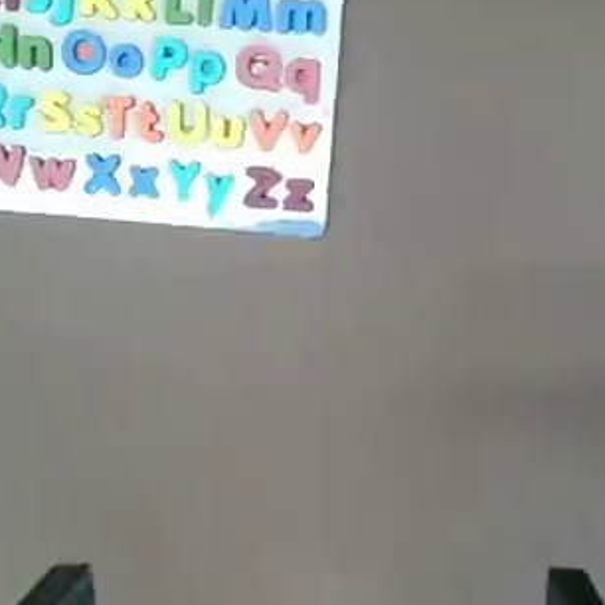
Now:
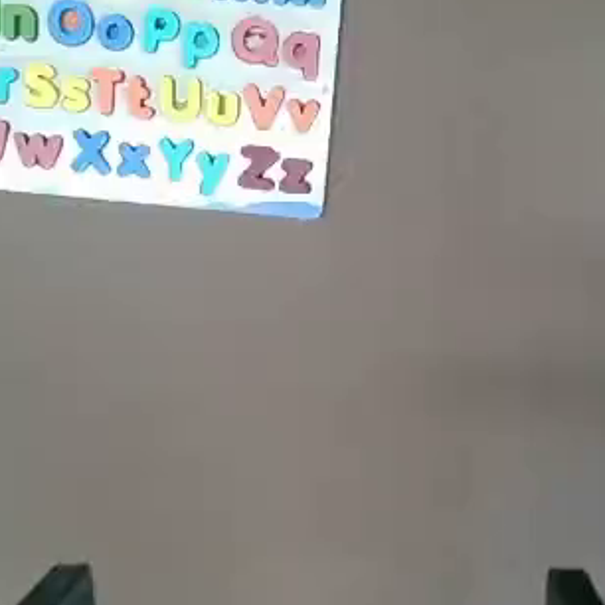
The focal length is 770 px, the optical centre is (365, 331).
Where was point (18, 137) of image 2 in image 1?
[33, 161]
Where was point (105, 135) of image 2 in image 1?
[116, 158]
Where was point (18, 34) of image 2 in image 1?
[34, 64]
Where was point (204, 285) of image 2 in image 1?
[211, 301]
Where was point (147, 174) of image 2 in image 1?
[156, 195]
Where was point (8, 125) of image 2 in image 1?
[24, 150]
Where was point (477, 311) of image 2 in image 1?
[475, 323]
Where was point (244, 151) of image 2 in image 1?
[249, 172]
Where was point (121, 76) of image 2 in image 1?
[132, 102]
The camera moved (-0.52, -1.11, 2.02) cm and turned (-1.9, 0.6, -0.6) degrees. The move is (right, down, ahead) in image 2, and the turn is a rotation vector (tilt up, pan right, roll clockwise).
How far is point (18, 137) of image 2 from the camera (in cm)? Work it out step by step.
In image 1: (33, 161)
Lens distortion: small
Without the rotation = (33, 161) rotated by (1.9, -0.6, 0.6) degrees = (23, 130)
Shift in y = 130 - 137 = -7 px, too small to triangulate
Depth by eye: about 58.8 cm
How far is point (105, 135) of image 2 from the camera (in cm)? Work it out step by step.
In image 1: (116, 158)
Lens distortion: small
Without the rotation = (116, 158) rotated by (1.9, -0.6, 0.6) degrees = (107, 128)
Shift in y = 128 - 135 = -7 px, too small to triangulate
Depth by eye: about 58.7 cm
